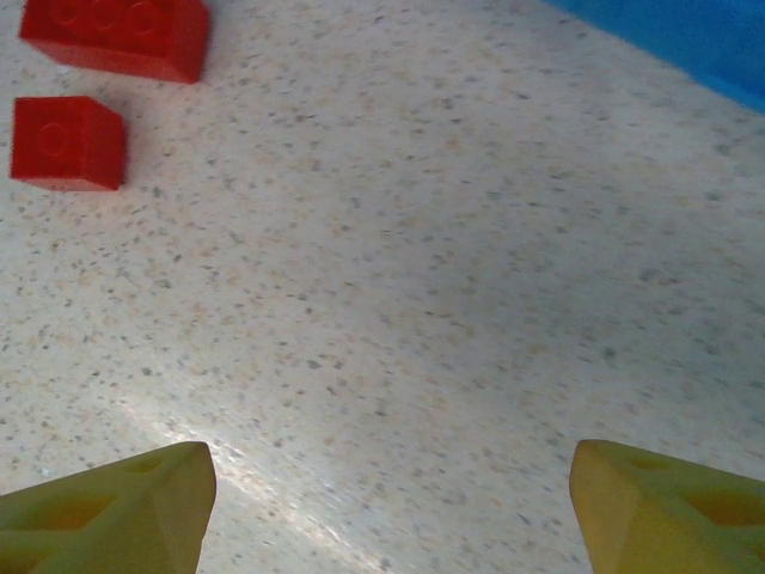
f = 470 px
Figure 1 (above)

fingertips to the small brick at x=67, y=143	6.8 inches
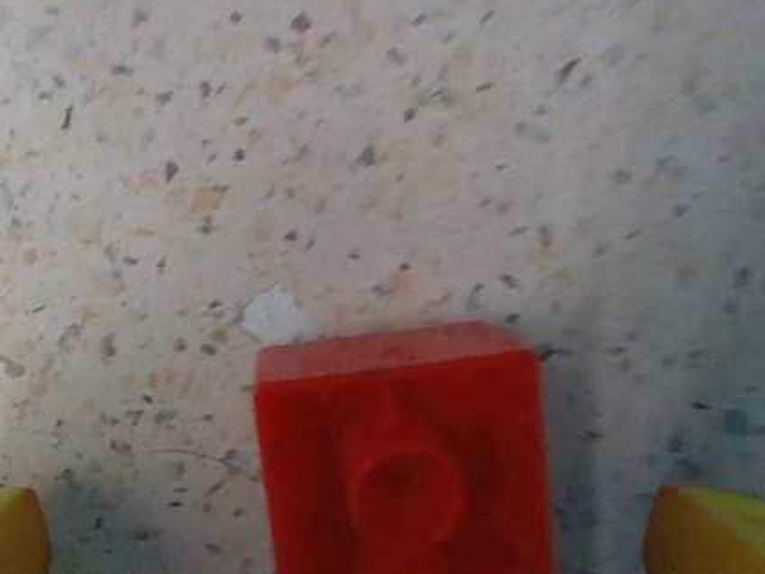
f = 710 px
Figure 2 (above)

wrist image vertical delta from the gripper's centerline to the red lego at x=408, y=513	Up 0.4 inches
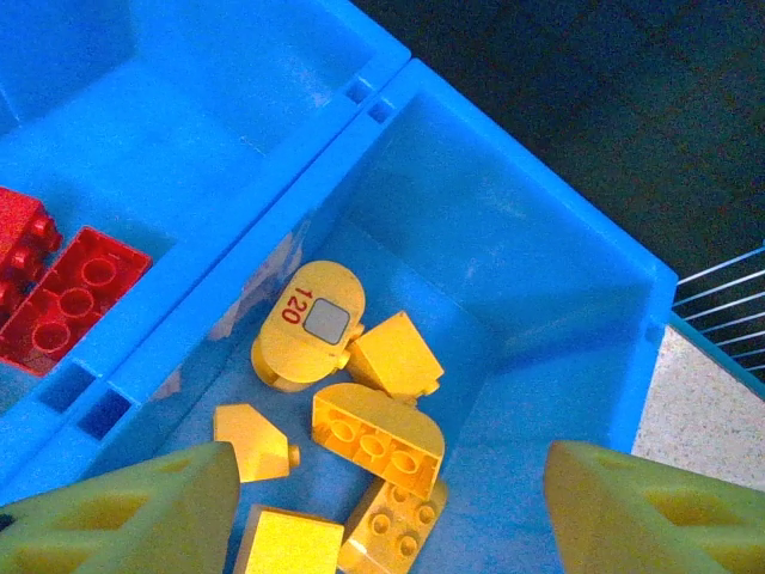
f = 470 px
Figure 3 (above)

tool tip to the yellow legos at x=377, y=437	4.7 inches
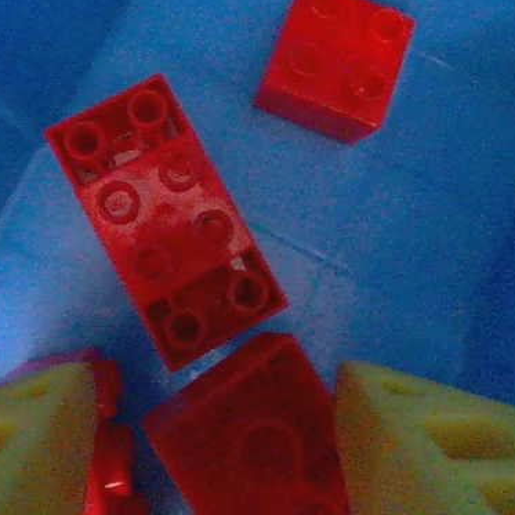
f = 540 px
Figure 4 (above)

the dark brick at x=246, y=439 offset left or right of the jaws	Right 0.2 inches
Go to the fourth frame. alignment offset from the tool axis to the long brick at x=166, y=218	Left 0.4 inches / up 0.5 inches
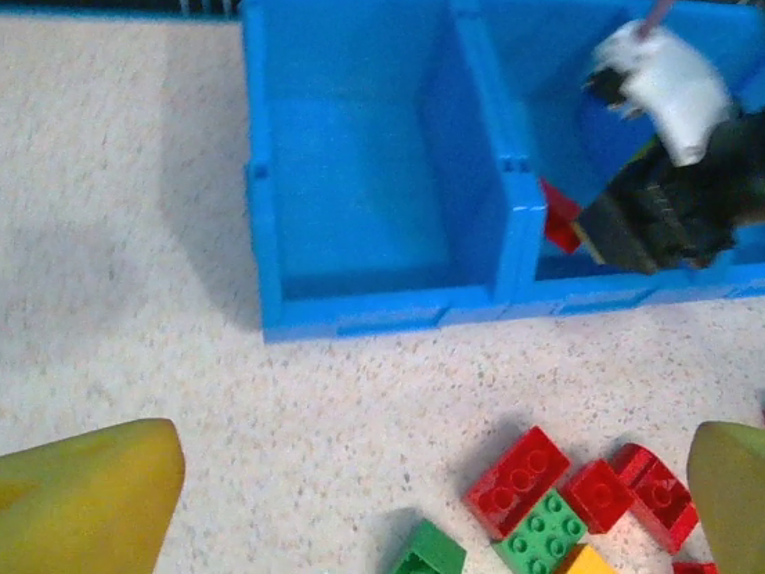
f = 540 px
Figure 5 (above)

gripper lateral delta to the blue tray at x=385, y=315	Left 1.1 inches
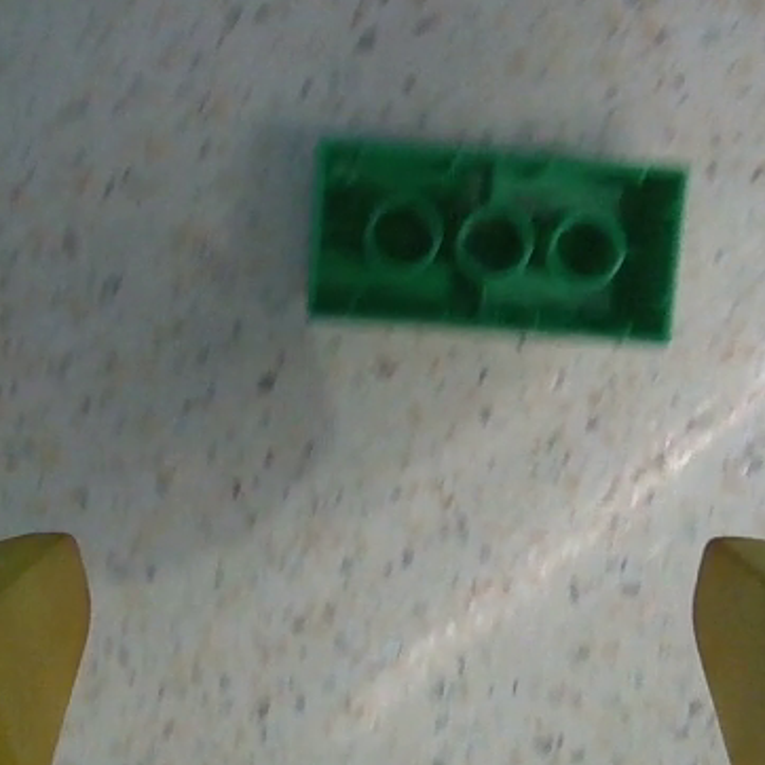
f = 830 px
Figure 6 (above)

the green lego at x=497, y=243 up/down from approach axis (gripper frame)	Up 0.5 inches
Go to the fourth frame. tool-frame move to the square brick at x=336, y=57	Right 1.2 inches / up 1.7 inches / forward 2.7 inches
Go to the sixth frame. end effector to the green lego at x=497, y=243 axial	2.6 inches
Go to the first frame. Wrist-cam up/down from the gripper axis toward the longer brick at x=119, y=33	Up
